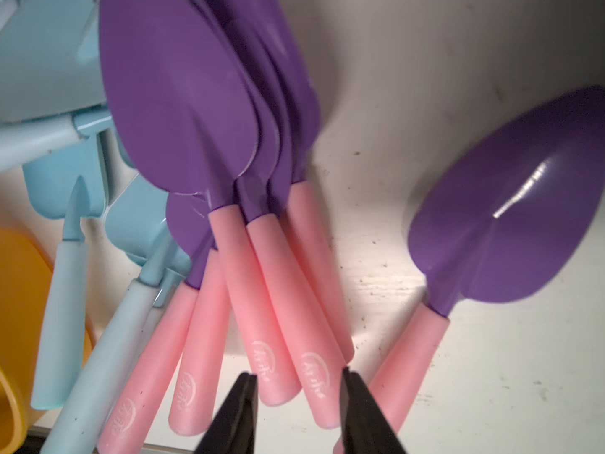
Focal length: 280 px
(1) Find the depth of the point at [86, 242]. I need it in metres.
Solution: ~0.220m
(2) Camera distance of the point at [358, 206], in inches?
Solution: ~6.4in
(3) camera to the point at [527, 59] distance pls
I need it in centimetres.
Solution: ~13.1cm
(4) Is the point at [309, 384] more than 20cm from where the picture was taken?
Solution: no
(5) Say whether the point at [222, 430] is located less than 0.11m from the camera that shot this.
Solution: yes
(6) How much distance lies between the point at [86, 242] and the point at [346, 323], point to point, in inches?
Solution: ~8.2in
